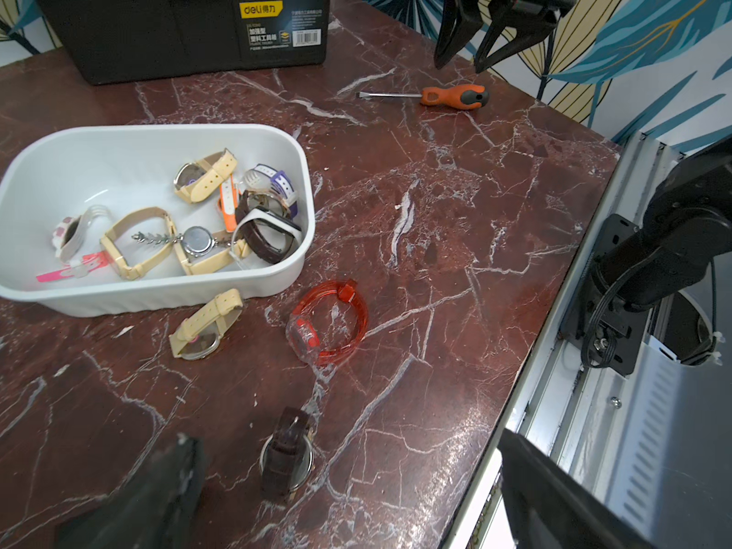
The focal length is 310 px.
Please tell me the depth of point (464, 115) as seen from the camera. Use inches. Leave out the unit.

18.8

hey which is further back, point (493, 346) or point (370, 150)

point (370, 150)

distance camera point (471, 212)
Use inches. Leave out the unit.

15.3

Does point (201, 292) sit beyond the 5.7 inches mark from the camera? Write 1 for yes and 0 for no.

1

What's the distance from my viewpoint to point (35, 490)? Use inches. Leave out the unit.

7.9

